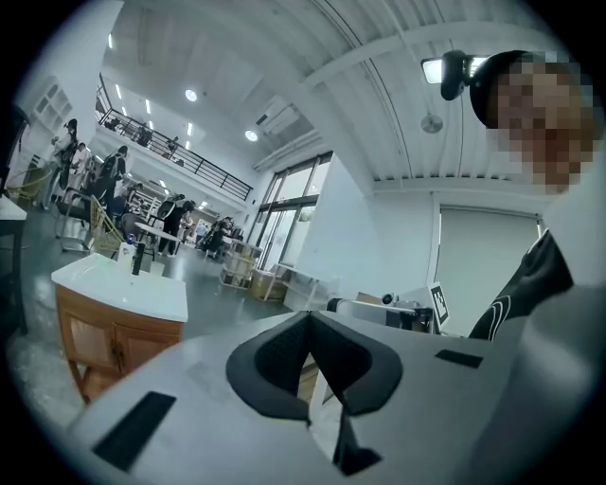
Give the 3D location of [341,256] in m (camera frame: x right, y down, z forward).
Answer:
(0.618, 0.253, 2.384)

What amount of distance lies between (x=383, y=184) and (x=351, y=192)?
2.139ft

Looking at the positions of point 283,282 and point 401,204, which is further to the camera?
point 283,282

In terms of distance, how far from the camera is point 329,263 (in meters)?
2.475

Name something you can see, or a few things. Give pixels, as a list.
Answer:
- vanity (118,289)

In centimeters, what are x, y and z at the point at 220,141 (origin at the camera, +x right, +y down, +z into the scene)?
(-381.9, -450.4, 511.7)

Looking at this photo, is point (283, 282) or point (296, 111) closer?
point (283, 282)

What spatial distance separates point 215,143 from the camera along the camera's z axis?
500.3cm

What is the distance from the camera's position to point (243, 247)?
8.466ft

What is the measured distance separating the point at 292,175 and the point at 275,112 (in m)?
2.292

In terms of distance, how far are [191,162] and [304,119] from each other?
185.81 inches

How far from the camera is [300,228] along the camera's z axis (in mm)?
3802

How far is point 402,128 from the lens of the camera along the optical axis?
1.166 meters

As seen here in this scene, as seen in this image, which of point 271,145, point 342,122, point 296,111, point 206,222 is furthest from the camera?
point 206,222

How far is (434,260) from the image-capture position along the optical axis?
1.441 meters

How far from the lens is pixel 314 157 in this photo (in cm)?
453.3

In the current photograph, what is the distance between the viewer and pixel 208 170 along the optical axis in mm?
5039

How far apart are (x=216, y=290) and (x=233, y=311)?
666 mm
